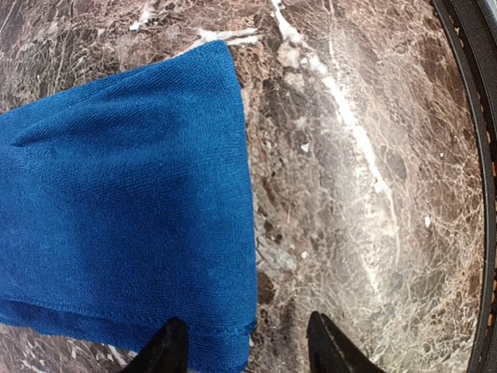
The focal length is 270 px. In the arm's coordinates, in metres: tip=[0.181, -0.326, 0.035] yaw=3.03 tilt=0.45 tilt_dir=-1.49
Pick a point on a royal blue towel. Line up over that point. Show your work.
Royal blue towel: pixel (126, 221)
Going straight down, the gripper lands at: (251, 312)
Offset right in the image ≈ -0.056 m
Offset up in the image ≈ 0.040 m
Image right, in the arm's axes = (cos(yaw), sin(yaw)) = (cos(3.03), sin(3.03)) = (-0.994, 0.111)
Image up, in the arm's axes = (-sin(yaw), cos(yaw)) = (-0.111, -0.994)
Move = offset right · image right + offset up · image up = -0.056 · (-0.994, 0.111) + 0.040 · (-0.111, -0.994) = (0.051, -0.046) m
Target = tip + move = (0.181, -0.326) + (0.051, -0.046) = (0.232, -0.372) m
Distance to move = √(0.051² + (-0.046)²) = 0.069 m
Lined up to begin with (within 0.02 m)? 0.069 ≥ 0.02, so no
